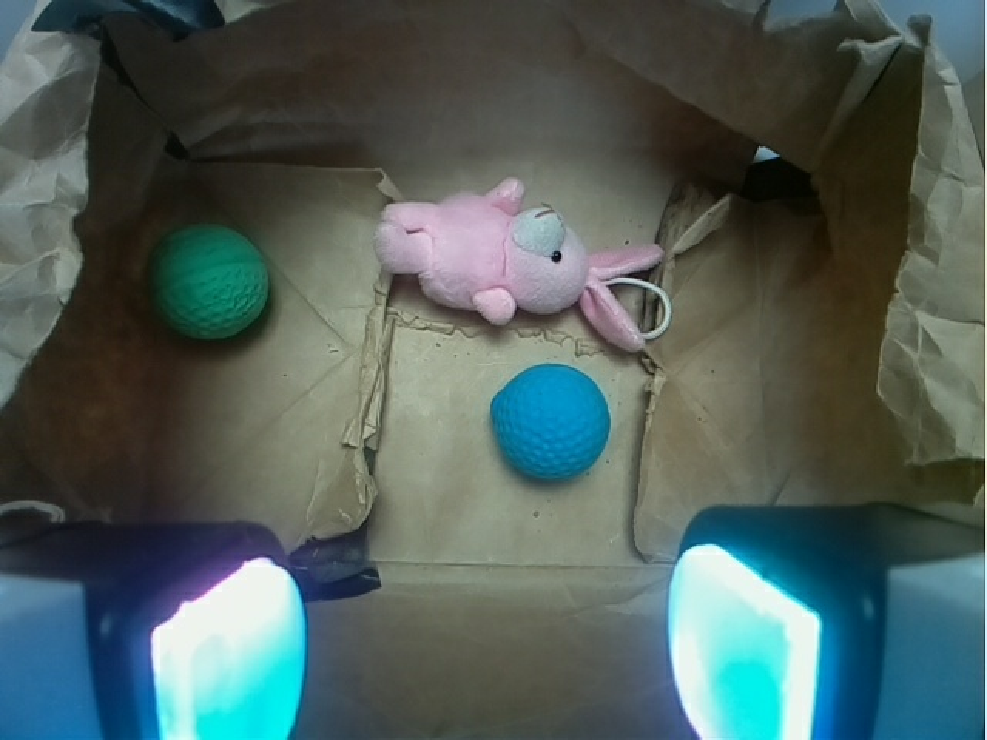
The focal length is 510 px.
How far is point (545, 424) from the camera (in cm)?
17.4
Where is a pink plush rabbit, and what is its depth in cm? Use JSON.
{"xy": [503, 262], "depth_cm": 18.0}
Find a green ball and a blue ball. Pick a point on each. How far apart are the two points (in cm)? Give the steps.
Green ball: pixel (210, 281), depth ≈ 17.0 cm
Blue ball: pixel (552, 421), depth ≈ 17.4 cm
Difference across the image ≈ 12.6 cm
Depth difference = 17.4 - 17.0 = 0.4 cm
Distance = √(difference across the image² + depth difference²) = √(12.6² + 0.4²) = 12.6 cm
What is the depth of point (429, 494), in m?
0.195
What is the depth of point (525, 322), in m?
0.206
